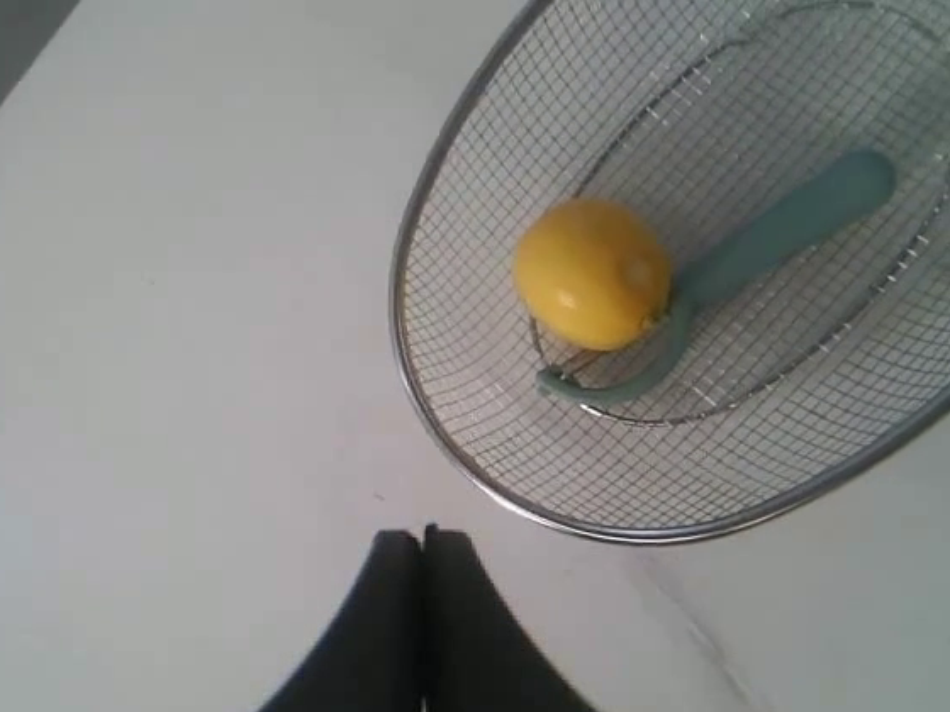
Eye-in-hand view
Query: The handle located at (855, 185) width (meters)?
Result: about 0.020 meters
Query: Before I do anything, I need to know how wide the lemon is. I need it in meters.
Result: about 0.059 meters
